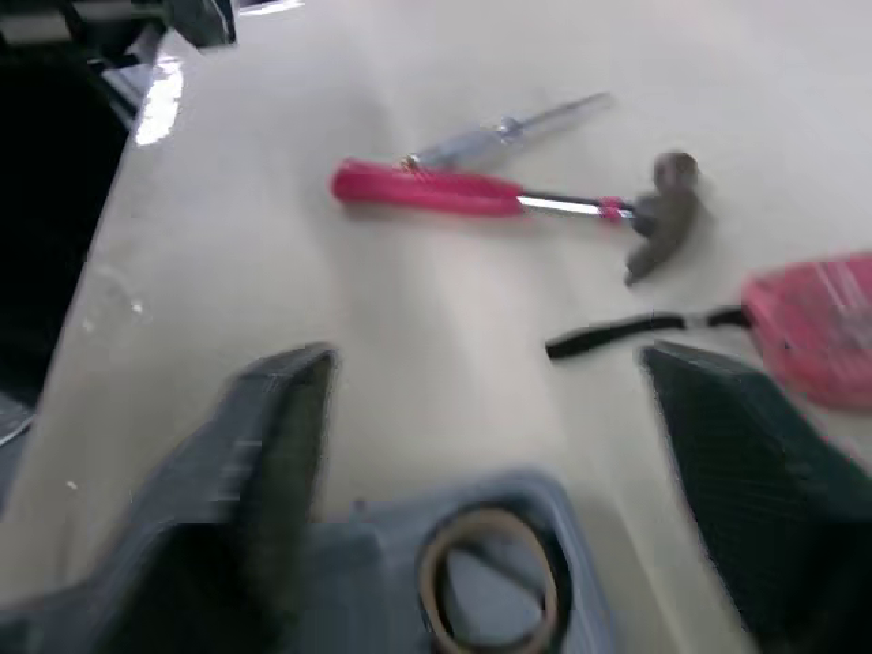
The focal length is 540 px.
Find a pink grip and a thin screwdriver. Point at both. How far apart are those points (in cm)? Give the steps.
Pink grip: at (359, 180), depth ≈ 27.1 cm
Thin screwdriver: at (477, 143), depth ≈ 30.3 cm
Gap in the image plane ≈ 6.9 cm
Depth gap = 30.3 - 27.1 = 3.2 cm
Straight-line distance = sqrt(gap in the image plane^2 + depth gap^2) = sqrt(6.9^2 + 3.2^2) = 7.6 cm
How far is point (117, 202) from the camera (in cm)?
32.8
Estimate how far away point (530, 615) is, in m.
0.144
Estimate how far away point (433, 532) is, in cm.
15.9
